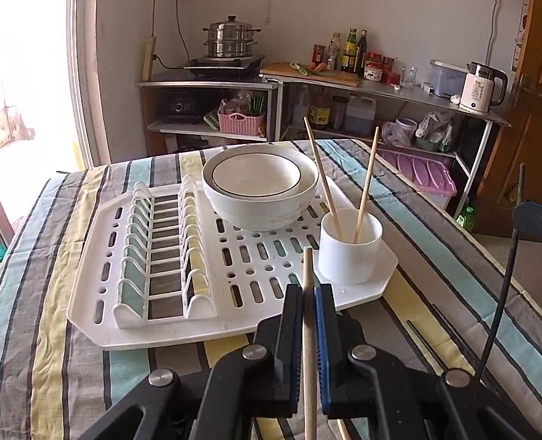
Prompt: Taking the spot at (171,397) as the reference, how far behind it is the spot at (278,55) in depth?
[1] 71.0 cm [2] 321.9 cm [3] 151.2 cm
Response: 3

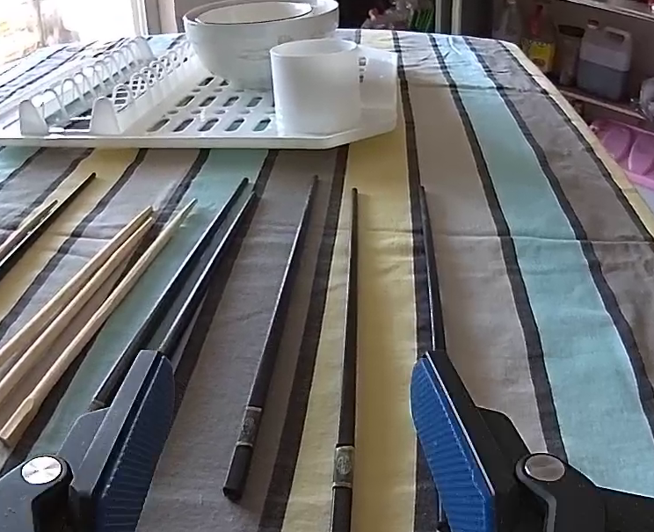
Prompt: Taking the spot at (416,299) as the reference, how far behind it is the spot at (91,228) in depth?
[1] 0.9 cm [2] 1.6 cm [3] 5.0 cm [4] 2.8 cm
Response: 3

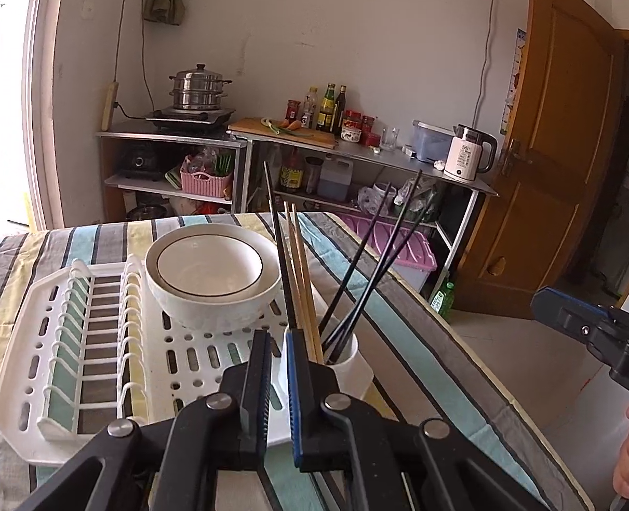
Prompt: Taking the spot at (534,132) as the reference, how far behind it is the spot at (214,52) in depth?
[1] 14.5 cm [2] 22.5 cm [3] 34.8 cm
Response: 2

